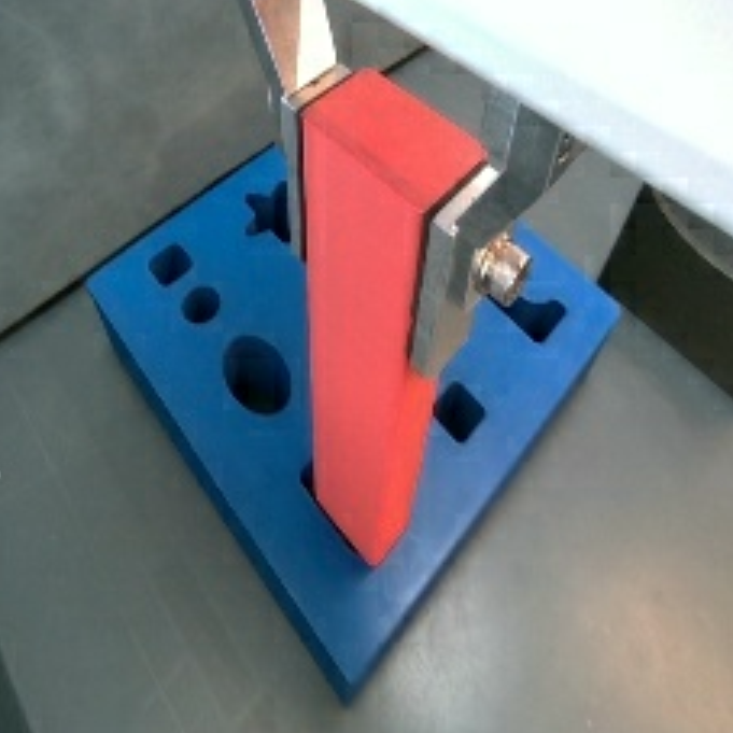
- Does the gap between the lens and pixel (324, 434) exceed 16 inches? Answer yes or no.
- no
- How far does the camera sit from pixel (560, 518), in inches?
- 11.7 inches
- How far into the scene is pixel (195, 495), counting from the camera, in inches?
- 11.3 inches
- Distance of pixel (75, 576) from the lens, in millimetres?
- 262 millimetres
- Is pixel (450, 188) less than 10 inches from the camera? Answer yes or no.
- yes
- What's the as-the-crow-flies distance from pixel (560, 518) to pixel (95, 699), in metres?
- 0.259 metres
